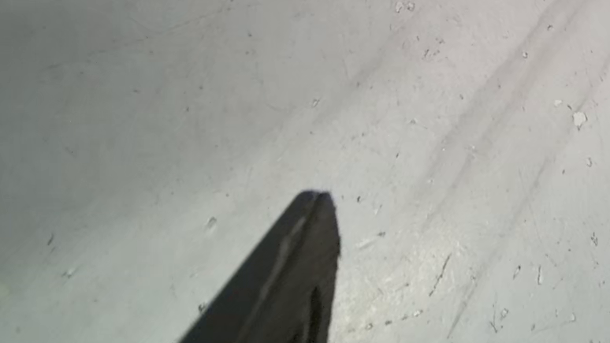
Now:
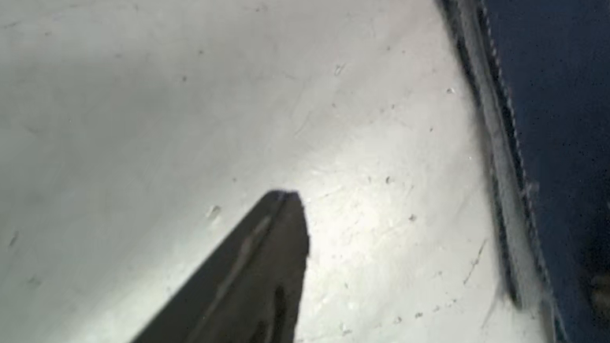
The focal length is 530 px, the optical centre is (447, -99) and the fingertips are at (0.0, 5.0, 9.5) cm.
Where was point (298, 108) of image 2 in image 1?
[280, 135]
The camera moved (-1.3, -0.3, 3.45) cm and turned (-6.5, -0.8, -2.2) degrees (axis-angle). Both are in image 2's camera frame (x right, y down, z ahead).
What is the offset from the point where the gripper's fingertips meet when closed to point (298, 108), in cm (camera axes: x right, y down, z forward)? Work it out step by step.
Same point in image 1: (280, 135)
Lens distortion: small, but non-square pixels can throw off triangulation
Estimated depth ≈ 13.6 cm
Right of the camera ≈ -3.8 cm
Down from the camera ≈ 5.0 cm
From the fingertips = (right, down, depth) − fingertips = (-3.8, 5.0, 13.6) − (0.0, 5.0, 9.5) = (-3.8, 0.0, 4.1) cm
Between the fingers? no
